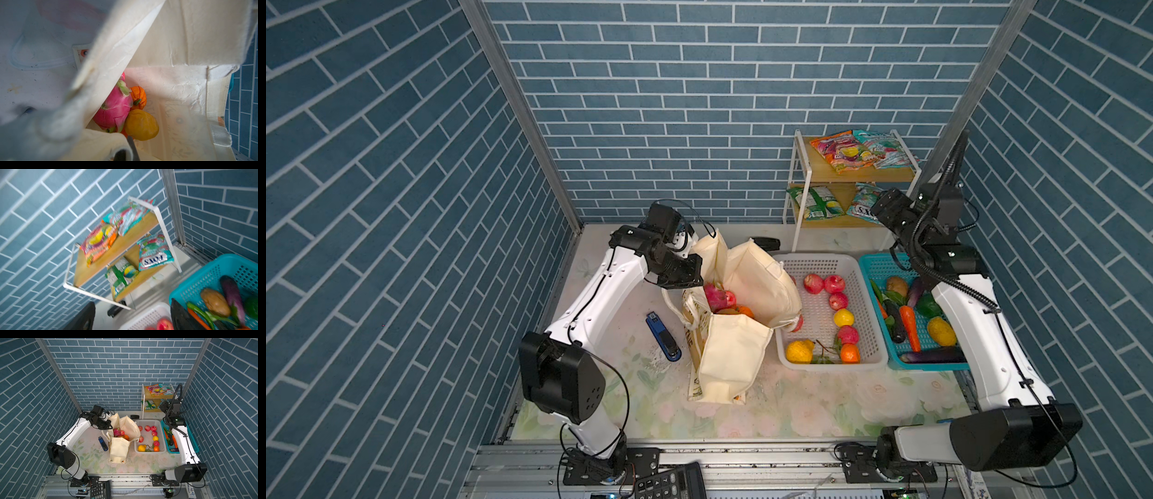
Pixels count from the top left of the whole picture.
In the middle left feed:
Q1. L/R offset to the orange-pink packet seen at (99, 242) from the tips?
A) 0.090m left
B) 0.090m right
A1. A

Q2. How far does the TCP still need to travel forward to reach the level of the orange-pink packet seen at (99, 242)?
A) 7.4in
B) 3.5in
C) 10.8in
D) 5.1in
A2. A

